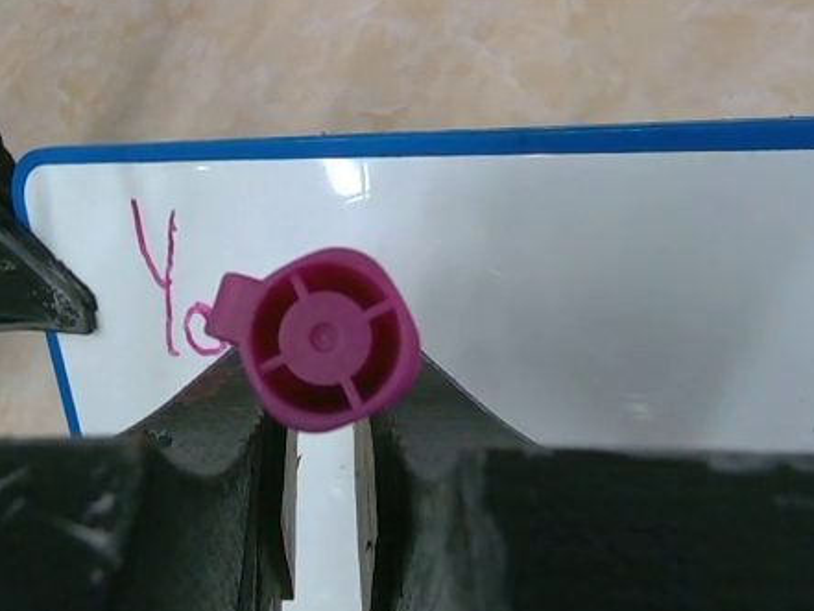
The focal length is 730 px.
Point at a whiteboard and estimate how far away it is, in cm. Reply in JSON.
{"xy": [658, 287], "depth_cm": 16.4}
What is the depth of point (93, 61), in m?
0.517
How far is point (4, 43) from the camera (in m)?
0.585
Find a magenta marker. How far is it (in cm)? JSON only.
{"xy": [322, 333], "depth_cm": 7.8}
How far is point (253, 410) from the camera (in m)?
0.088
